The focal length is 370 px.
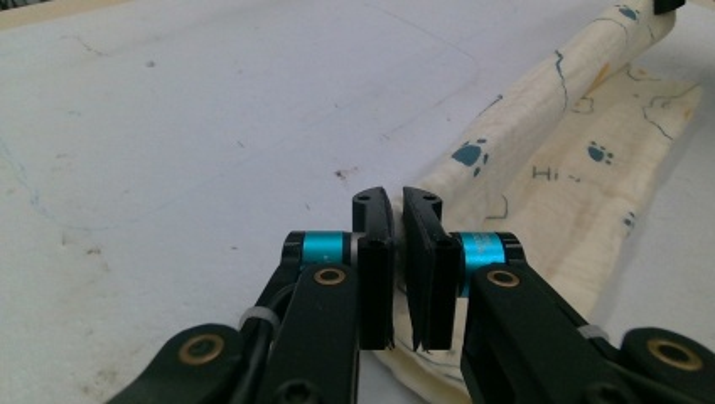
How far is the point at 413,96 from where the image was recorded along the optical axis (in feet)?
0.804

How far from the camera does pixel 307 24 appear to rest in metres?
0.295

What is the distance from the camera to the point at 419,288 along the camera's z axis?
83mm

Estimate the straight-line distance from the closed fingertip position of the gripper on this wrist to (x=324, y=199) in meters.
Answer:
0.074

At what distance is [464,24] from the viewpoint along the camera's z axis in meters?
0.323

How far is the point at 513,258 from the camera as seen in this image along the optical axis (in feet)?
0.258

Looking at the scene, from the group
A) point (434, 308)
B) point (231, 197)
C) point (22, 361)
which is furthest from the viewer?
point (231, 197)

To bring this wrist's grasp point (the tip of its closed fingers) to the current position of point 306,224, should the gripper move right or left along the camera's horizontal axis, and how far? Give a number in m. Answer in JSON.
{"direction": "left", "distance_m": 0.034}

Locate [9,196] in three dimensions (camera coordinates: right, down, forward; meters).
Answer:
(-0.159, -0.003, 0.166)

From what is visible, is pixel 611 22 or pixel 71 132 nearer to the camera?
pixel 71 132

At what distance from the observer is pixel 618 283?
16.7 centimetres

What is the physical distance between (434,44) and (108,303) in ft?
0.906

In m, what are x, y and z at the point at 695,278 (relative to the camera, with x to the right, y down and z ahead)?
(0.161, 0.037, 0.173)

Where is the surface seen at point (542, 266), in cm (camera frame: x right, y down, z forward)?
(8.4, 3.0, 16.7)

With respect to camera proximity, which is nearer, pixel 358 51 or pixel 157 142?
pixel 157 142

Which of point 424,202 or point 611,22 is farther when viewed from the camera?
point 611,22

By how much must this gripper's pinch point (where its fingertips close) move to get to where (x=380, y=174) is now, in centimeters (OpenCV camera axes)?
(0.2, -2.2, 8.3)

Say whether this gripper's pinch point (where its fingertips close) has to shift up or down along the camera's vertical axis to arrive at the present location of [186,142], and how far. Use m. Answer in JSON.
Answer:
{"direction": "up", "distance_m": 0.040}

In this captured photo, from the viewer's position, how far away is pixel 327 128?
0.216 m

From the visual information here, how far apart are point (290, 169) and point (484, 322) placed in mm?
146

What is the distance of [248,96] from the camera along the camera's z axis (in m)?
0.228

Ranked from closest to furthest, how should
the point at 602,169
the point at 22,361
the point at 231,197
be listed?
the point at 22,361 → the point at 231,197 → the point at 602,169

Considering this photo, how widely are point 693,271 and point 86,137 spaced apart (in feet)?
1.036

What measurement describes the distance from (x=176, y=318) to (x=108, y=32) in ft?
0.765

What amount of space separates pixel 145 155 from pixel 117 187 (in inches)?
0.91

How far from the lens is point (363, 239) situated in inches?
3.20

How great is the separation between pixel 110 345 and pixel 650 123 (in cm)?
32.5
